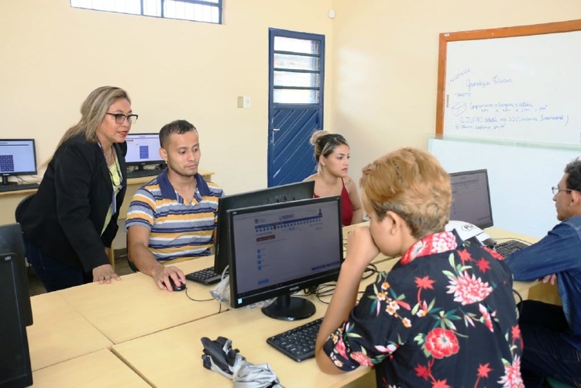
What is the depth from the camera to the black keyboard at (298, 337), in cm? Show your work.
Opposite edges: (266, 342), (322, 320)
Real span across the view ≈ 18.0 cm
Apparent span = √((322 - 266)² + (342 - 320)²) = 60 px
Focal length ≈ 500 px
Distance = focal length × real span / apparent span = 500 × 18.0 / 60 = 150.0 cm
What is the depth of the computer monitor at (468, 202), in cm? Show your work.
Opposite edges: (482, 169), (482, 228)
Real span across the view ≈ 32.5 cm
Apparent span = 228 - 169 = 59 px
Distance = focal length × real span / apparent span = 500 × 32.5 / 59 = 275.4 cm
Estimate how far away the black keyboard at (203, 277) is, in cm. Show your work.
Opposite edges: (185, 277), (221, 275)
Real span across the view ≈ 14.5 cm
Apparent span = √((221 - 185)² + (277 - 275)²) = 36 px
Distance = focal length × real span / apparent span = 500 × 14.5 / 36 = 201.4 cm
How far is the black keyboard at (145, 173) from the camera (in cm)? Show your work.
Opposite edges: (126, 174), (162, 171)
Real span across the view ≈ 30.4 cm
Apparent span = √((162 - 126)² + (174 - 171)²) = 36 px
Distance = focal length × real span / apparent span = 500 × 30.4 / 36 = 422.2 cm
